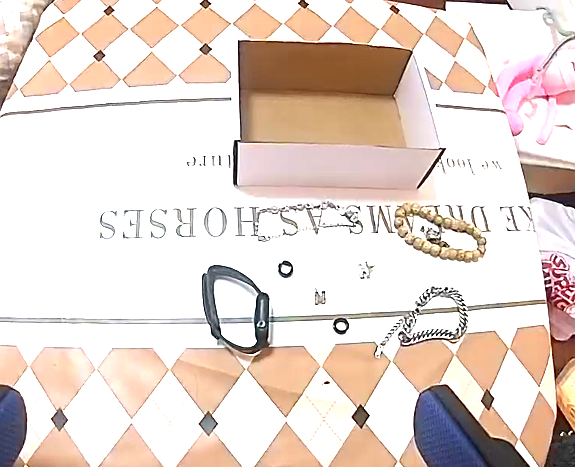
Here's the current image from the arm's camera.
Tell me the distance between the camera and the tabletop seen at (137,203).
around 16.1 in
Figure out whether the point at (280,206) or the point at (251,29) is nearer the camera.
the point at (280,206)
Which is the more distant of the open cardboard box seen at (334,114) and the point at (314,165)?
the open cardboard box seen at (334,114)
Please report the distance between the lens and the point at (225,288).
around 15.3 in
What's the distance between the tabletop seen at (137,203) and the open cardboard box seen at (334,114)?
around 8.5 in
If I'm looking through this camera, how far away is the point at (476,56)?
around 21.6 in
